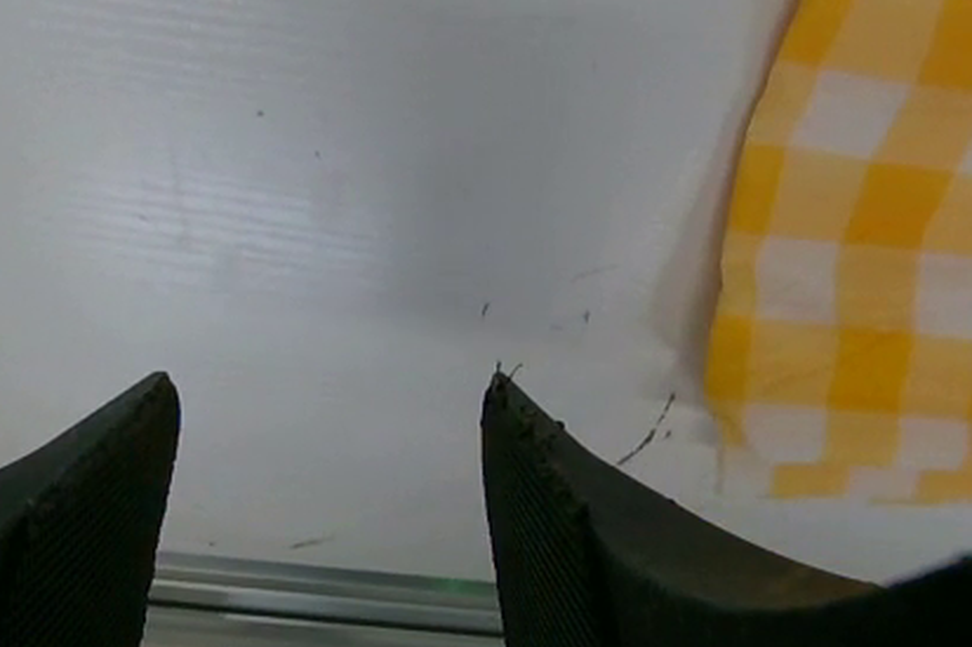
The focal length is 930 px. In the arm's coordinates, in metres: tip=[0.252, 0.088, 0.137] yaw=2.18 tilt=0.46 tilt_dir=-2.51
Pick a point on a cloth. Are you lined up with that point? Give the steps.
Cloth: pixel (907, 354)
Going straight down, the gripper lands at: (347, 156)
Error right in the image: about 0.168 m
Error up in the image: about -0.053 m
Image right, in the arm's axes = (cos(yaw), sin(yaw)) = (cos(2.18), sin(2.18)) = (-0.572, 0.820)
Image up, in the arm's axes = (-sin(yaw), cos(yaw)) = (-0.820, -0.572)
Move = error right * image right + error up * image up = 0.168 * (-0.572, 0.820) + (-0.053) * (-0.820, -0.572) = (-0.053, 0.168) m
New position = tip + move = (0.252, 0.088) + (-0.053, 0.168) = (0.199, 0.256) m
Distance to move = sqrt((-0.053)^2 + 0.168^2) = 0.176 m
Lined up (within 0.02 m)? 0.176 >= 0.02, so no
